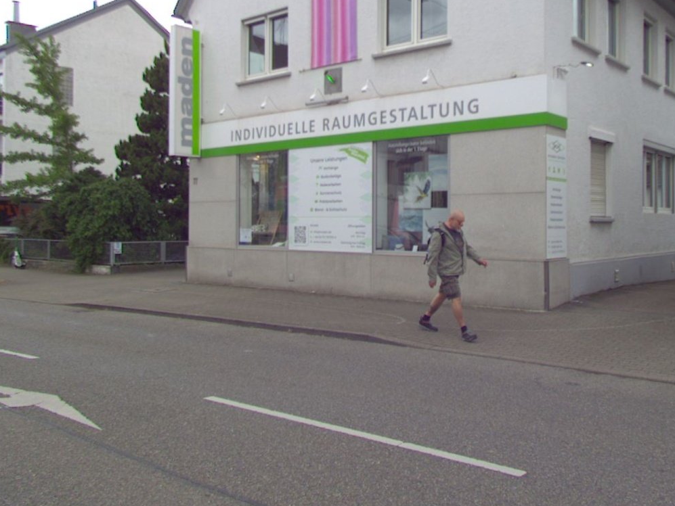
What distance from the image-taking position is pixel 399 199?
14.1 metres

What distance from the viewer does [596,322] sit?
9.75m

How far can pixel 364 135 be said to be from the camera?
1328cm

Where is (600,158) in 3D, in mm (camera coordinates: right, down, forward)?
(5168, -1799, 12971)

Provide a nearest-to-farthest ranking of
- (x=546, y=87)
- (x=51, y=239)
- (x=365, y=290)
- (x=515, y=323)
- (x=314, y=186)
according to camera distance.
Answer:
(x=515, y=323), (x=546, y=87), (x=365, y=290), (x=314, y=186), (x=51, y=239)

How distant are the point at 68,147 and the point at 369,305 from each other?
1990 centimetres

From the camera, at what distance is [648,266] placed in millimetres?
14591

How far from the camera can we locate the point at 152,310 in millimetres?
12679

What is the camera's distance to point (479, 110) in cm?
1153

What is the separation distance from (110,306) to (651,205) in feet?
40.3

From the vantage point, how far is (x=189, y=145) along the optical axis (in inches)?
654

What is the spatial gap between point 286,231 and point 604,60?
814cm

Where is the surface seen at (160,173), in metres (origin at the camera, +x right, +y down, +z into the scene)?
(-5.63, -2.48, 21.78)

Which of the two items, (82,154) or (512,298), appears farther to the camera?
(82,154)

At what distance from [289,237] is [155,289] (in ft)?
11.4

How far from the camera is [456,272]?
9245 mm

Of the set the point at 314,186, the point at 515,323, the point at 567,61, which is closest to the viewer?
the point at 515,323

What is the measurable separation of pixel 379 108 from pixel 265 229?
15.3 feet

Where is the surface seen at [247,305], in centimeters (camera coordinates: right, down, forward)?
(-171, 97, 1308)

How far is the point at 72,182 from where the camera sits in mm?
27477

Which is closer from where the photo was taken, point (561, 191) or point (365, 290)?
point (561, 191)

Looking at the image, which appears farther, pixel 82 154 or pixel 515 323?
pixel 82 154

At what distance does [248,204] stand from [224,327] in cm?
584
